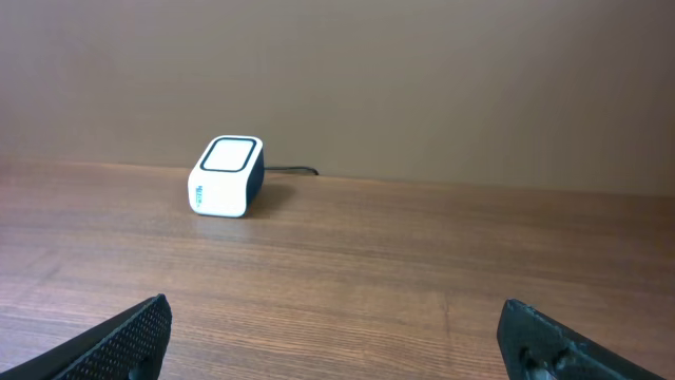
Could you tell me how far apart pixel column 246, row 24 and pixel column 339, row 215 really are?
A) 168 mm
B) 670 mm
C) 336 mm
C
What is the depth value of pixel column 667, row 253?
A) 429 mm
B) 209 mm
A
Give me the depth of pixel column 263, row 192.
A) 276 mm
B) 133 mm
C) 574 mm
D) 64 mm
C
